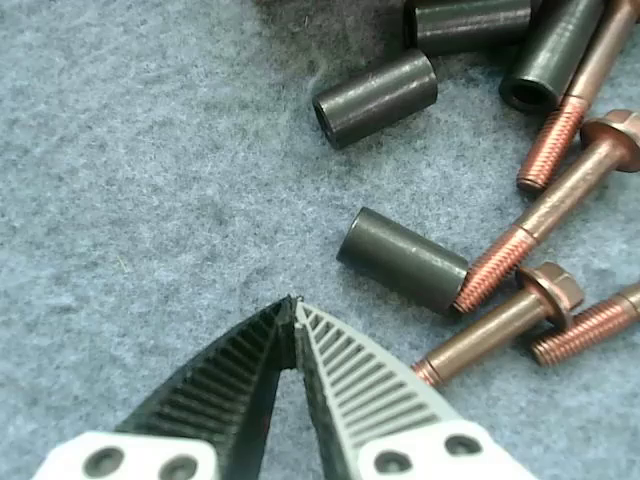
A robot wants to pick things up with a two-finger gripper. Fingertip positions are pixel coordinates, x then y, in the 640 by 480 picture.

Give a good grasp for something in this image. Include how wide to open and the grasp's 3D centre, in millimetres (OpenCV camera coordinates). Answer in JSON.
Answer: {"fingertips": [[367, 322], [428, 201]], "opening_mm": 40, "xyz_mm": [23, 6, 134]}

